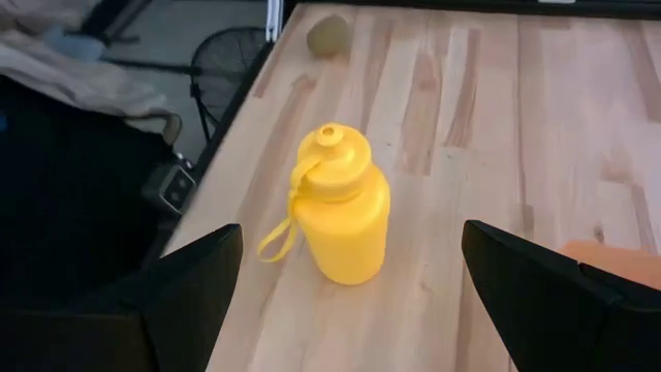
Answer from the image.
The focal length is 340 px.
- What does the kiwi at x=328, y=35 measure across, in cm?
= 6.7
- At what distance from the camera does the yellow cap at x=336, y=144 appear, in cm?
= 18.9
